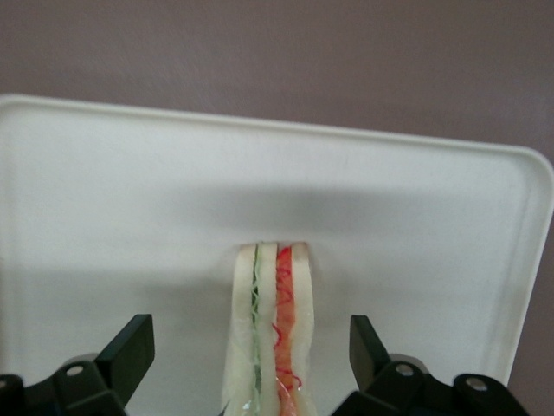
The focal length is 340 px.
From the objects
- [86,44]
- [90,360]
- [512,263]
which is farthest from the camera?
[512,263]

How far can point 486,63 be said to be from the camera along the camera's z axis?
220 millimetres

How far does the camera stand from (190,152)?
0.218 m

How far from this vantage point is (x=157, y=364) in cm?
24.6

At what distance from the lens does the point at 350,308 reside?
0.246 metres

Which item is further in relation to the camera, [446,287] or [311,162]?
[446,287]

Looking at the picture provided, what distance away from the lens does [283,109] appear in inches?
8.57

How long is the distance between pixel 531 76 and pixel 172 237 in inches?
10.40

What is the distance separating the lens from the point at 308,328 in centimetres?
19.5

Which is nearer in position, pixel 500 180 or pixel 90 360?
pixel 90 360

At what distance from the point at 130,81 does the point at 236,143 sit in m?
0.076

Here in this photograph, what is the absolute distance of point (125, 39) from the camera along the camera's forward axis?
0.669 ft

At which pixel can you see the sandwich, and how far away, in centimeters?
(275, 334), 18.8 centimeters

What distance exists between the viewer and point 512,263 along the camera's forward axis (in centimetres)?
24.7

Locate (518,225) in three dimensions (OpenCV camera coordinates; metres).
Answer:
(0.173, 0.010, 0.242)

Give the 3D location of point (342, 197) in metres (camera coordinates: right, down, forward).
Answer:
(0.043, -0.010, 0.230)

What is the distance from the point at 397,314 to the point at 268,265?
11.0 cm

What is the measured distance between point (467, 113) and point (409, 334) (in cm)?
16.4
